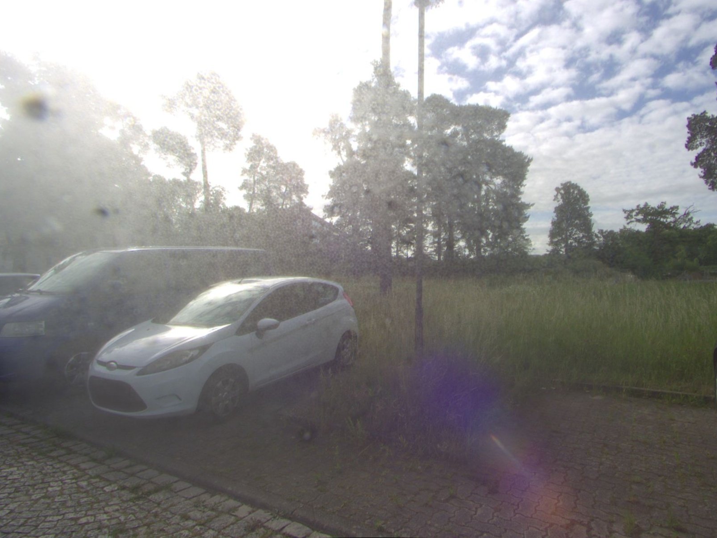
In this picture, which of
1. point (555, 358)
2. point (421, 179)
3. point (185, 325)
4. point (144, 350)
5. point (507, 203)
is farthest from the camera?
point (507, 203)

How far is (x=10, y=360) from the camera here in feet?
17.5

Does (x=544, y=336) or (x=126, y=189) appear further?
(x=126, y=189)

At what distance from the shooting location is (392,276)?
59.0 ft

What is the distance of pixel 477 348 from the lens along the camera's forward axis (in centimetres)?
508

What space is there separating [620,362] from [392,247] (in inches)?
485

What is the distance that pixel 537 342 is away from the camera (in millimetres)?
6893

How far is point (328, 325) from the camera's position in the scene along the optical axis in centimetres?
640

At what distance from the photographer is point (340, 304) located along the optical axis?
6828 millimetres

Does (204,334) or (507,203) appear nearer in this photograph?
(204,334)

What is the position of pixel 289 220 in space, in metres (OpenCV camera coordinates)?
(-9.47, -6.50, 61.46)

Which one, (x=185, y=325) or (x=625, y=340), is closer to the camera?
(x=185, y=325)

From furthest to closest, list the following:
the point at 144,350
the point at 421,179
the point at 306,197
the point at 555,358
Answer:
1. the point at 306,197
2. the point at 555,358
3. the point at 421,179
4. the point at 144,350

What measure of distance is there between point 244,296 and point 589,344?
5.28m

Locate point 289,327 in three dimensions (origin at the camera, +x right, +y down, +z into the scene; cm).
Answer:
(-88, 72, 566)

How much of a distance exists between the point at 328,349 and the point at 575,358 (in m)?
3.70

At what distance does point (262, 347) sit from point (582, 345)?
4.64 meters

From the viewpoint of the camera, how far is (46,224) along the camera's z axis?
25354 mm

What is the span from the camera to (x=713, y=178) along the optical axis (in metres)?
36.6

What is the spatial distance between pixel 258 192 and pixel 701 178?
5607 cm

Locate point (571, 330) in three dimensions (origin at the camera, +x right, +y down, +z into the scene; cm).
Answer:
(361, 100, 731)

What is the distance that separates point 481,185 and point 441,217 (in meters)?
5.29

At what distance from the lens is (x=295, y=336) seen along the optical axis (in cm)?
572
